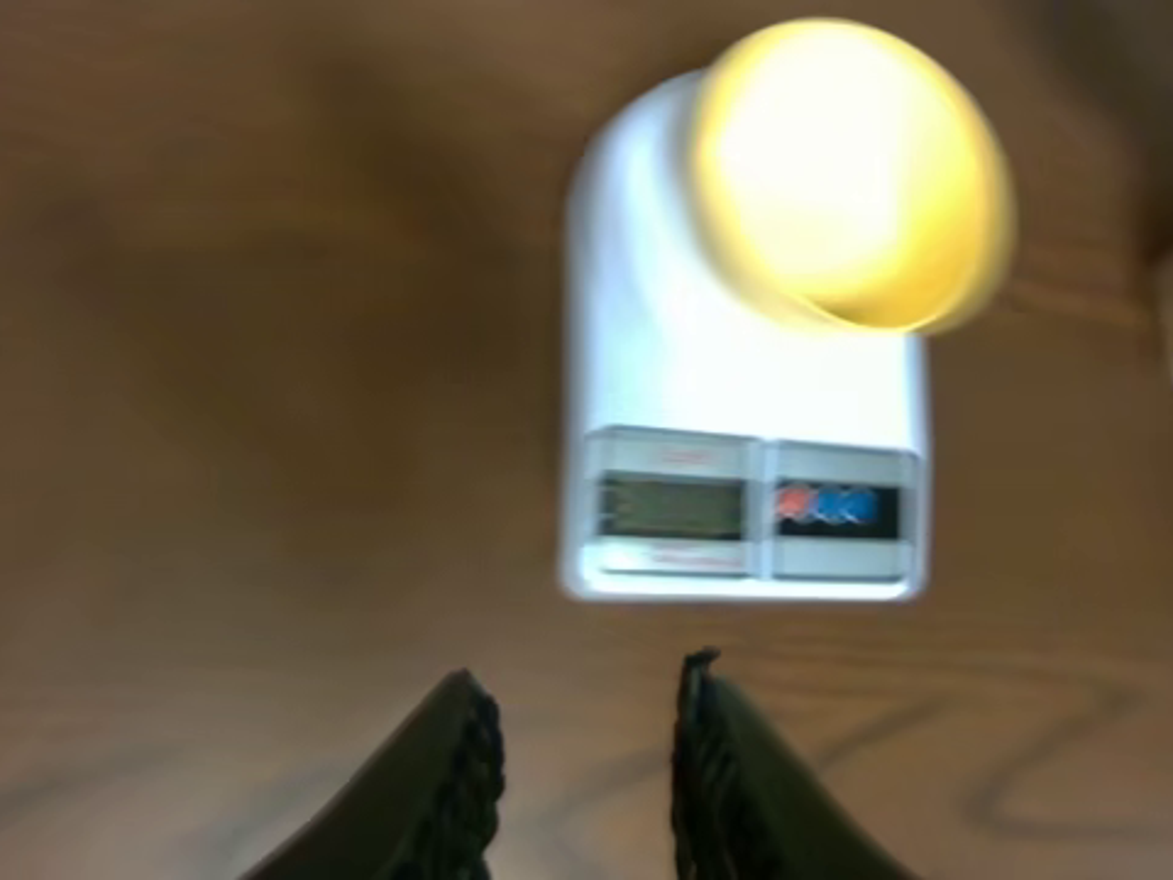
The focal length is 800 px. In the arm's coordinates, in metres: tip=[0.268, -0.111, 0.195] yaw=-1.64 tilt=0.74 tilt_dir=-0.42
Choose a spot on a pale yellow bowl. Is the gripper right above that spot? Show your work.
Pale yellow bowl: at (846, 169)
Spot straight below the gripper: (417, 660)
Gap right in the picture ≈ 0.155 m
Gap up in the picture ≈ 0.193 m
Picture right, in the arm's axes = (cos(yaw), sin(yaw)) = (cos(-1.64), sin(-1.64)) = (-0.069, -0.998)
Picture up, in the arm's axes = (-sin(yaw), cos(yaw)) = (0.998, -0.069)
Move = gap right × picture right + gap up × picture up = 0.155 × (-0.069, -0.998) + 0.193 × (0.998, -0.069) = (0.182, -0.168) m
New position = tip + move = (0.268, -0.111) + (0.182, -0.168) = (0.450, -0.279) m
Length of the move = √(0.182² + (-0.168)²) = 0.248 m
Lined up (within 0.02 m)? 0.248 ≥ 0.02, so no
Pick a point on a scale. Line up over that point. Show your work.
Scale: at (749, 431)
Spot straight below the gripper: (417, 660)
Gap right in the picture ≈ 0.122 m
Gap up in the picture ≈ 0.089 m
Picture right, in the arm's axes = (cos(yaw), sin(yaw)) = (cos(-1.64), sin(-1.64)) = (-0.069, -0.998)
Picture up, in the arm's axes = (-sin(yaw), cos(yaw)) = (0.998, -0.069)
Move = gap right × picture right + gap up × picture up = 0.122 × (-0.069, -0.998) + 0.089 × (0.998, -0.069) = (0.080, -0.128) m
New position = tip + move = (0.268, -0.111) + (0.080, -0.128) = (0.348, -0.239) m
Length of the move = √(0.080² + (-0.128)²) = 0.151 m
Lined up before the move (within 0.02 m)? 0.151 ≥ 0.02, so no
